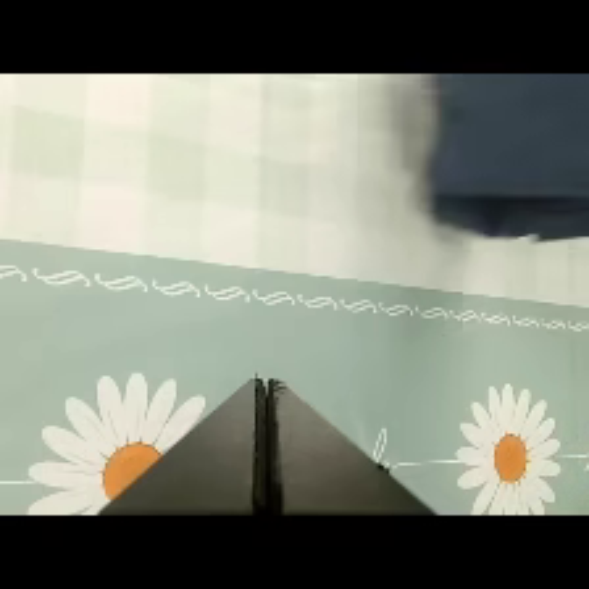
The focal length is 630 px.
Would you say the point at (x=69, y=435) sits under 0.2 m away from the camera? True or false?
false
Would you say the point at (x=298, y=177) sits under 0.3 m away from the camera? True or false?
false
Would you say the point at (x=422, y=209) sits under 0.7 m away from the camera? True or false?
true
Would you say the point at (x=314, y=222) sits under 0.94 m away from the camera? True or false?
true
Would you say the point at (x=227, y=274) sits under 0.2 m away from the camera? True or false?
false
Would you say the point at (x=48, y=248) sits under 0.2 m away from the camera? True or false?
false
